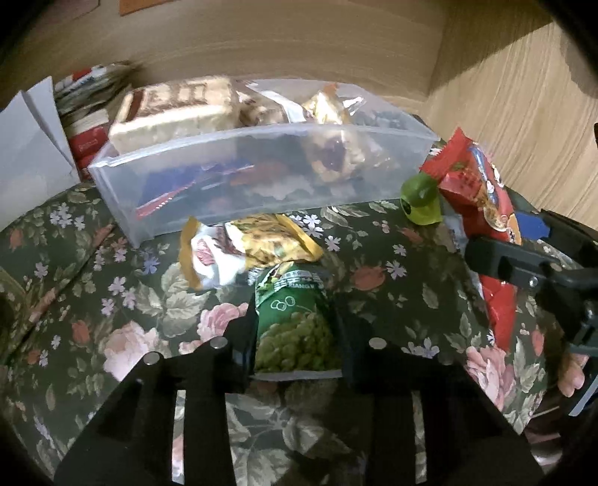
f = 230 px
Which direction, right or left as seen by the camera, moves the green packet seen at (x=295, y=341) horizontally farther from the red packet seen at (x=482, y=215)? left
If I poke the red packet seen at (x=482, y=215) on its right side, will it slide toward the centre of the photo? yes
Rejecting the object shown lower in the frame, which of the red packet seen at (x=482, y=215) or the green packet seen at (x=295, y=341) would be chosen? the red packet
